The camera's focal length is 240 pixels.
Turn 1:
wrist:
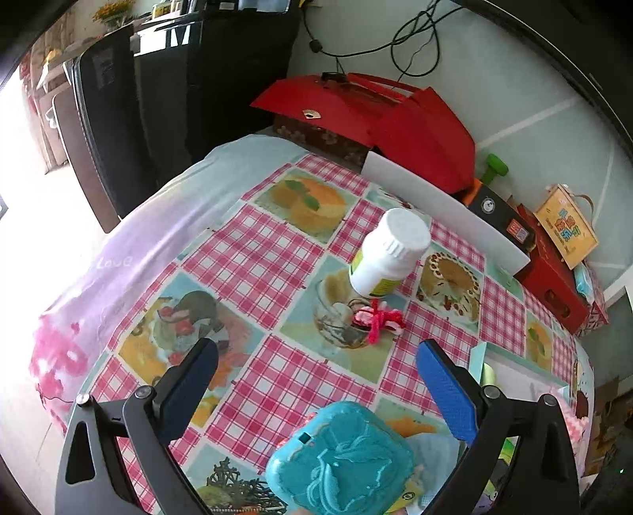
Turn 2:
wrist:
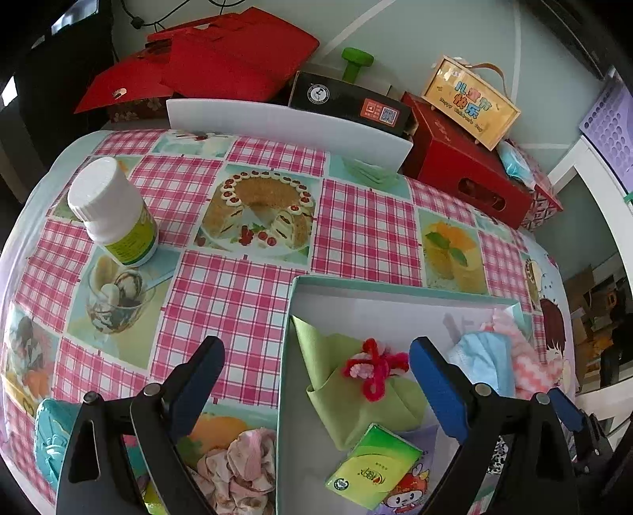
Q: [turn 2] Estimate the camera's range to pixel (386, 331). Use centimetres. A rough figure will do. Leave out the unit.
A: 21
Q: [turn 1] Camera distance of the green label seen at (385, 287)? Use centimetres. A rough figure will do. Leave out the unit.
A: 24
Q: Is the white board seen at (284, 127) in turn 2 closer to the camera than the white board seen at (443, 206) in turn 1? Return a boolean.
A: True
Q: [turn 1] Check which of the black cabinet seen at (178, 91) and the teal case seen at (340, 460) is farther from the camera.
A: black cabinet
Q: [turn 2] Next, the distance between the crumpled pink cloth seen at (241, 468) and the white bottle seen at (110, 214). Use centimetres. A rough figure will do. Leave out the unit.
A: 20
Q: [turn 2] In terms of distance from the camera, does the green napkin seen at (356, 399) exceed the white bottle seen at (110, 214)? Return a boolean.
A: True
